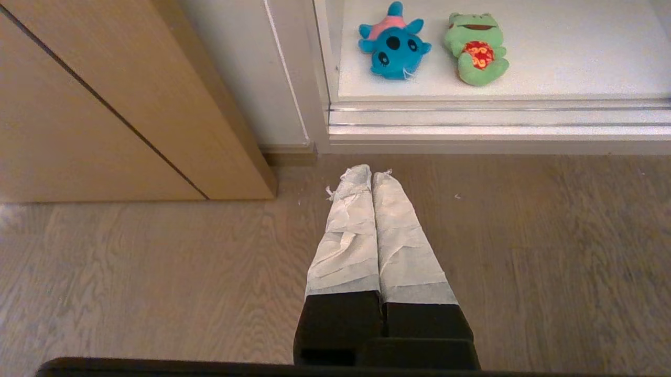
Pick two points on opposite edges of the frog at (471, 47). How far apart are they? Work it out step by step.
Actual size ~ 11.8 cm
Edge pixels: (454, 55), (502, 33)
Apparent size = sqrt((502 - 454)**2 + (55 - 33)**2) = 53 px
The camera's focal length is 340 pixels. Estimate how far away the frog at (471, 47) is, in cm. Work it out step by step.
Depth = focal length * actual size / apparent size = 340 * 11.8 / 53 = 75.7 cm
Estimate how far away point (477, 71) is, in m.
0.767
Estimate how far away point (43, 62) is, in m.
0.413
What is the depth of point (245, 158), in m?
0.629
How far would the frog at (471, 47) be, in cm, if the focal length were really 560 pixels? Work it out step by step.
Depth = focal length * actual size / apparent size = 560 * 11.8 / 53 = 124.7 cm
